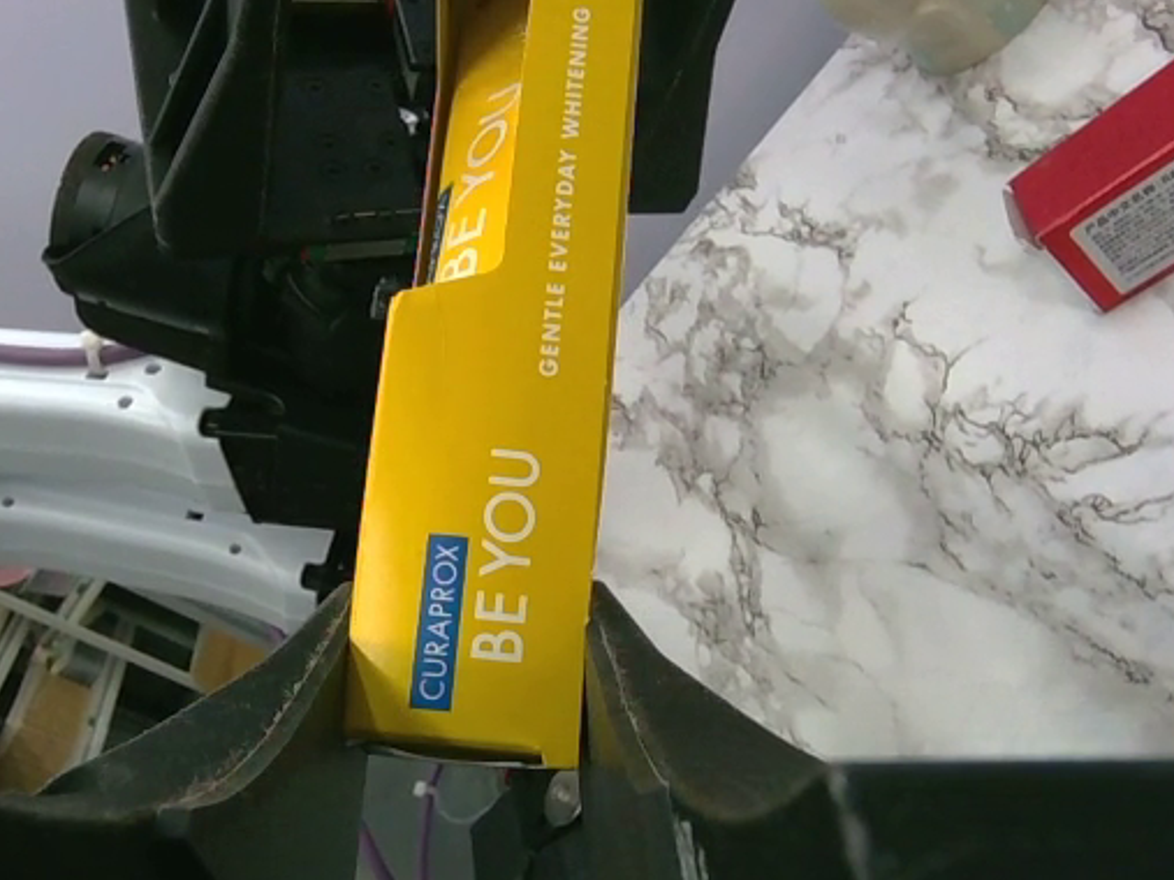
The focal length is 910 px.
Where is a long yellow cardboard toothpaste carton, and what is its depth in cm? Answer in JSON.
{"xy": [496, 371], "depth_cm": 12.5}
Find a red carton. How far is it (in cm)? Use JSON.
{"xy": [1140, 193], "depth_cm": 30.4}
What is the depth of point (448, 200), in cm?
14.8
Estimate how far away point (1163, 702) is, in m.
0.26
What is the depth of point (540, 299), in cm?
12.8
